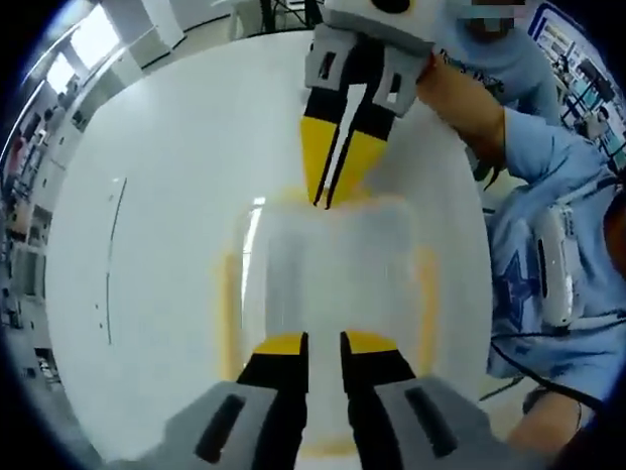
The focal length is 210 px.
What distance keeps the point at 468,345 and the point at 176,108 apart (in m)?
0.61

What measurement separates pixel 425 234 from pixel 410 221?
0.02 m

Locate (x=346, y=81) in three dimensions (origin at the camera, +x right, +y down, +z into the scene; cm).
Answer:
(2.0, -9.7, 10.7)

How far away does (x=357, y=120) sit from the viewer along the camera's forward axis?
0.11 m

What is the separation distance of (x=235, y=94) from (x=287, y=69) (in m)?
0.11

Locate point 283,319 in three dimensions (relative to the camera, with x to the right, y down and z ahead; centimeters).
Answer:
(-3.0, 8.5, 20.2)

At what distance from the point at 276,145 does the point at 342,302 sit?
0.666 ft

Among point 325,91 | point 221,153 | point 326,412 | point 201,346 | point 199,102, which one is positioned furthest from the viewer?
point 199,102

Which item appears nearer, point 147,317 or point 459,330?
point 459,330

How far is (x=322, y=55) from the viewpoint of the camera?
10.2 centimetres

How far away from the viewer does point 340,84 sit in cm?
10.6

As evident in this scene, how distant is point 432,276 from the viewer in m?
0.20

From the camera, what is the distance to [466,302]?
191mm

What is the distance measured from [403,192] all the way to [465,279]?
129 millimetres

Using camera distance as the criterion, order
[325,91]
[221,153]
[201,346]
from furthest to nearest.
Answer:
[221,153] → [201,346] → [325,91]

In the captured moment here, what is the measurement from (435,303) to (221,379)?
0.843ft

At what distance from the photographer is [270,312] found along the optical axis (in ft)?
0.67

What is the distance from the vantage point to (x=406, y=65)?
10.1 centimetres

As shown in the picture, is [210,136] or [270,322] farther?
[210,136]

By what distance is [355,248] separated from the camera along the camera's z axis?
216 mm

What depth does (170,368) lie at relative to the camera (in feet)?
0.62

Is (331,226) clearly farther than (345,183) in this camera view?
Yes

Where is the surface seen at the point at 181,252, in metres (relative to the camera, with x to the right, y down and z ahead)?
(-0.162, 0.022, 0.226)
